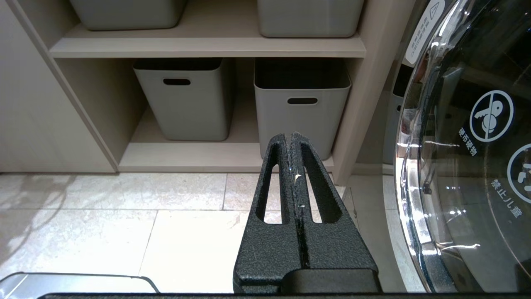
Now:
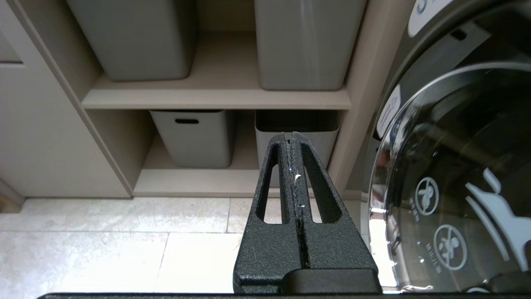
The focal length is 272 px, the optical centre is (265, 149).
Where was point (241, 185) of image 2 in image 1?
[239, 158]
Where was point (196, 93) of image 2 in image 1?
[186, 42]
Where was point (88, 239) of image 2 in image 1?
[67, 217]
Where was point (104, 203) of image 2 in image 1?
[86, 179]
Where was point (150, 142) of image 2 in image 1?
[140, 115]
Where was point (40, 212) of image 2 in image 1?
[14, 189]
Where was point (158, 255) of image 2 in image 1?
[145, 234]
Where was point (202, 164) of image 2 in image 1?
[195, 136]
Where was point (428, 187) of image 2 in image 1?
[491, 106]
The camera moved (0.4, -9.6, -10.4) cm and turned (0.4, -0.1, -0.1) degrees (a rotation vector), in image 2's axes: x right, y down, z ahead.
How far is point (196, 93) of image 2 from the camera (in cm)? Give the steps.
Match in image 1: (186, 42)
Lens distortion: small
Corrected for the turn = (186, 42) rotated by (-0.4, 0.1, 0.1) degrees = (187, 44)
Shift in y = 44 - 93 = -49 px
Pixels from centre = 44 - 149 = -105 px
Depth = (focal length · move down - pixels from centre · move ahead) / shift = (272 · (-9.6) - (-105) · (-10.4)) / (-49) = (-2611.2 - 1092) / (-49) = -3703.2 / (-49) = 75.6 cm
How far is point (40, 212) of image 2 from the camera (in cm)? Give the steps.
Match in image 1: (14, 189)
Lens distortion: small
Corrected for the turn = (14, 189) rotated by (-0.4, 0.1, 0.1) degrees = (15, 190)
Shift in x = 15 - 40 = -25 px
Pixels from centre = 15 - 265 = -250 px
Depth = (focal length · move right - pixels from centre · move ahead) / shift = (272 · 0.4 - (-250) · (-10.4)) / (-25) = (108.8 - 2600) / (-25) = -2491.2 / (-25) = 99.6 cm
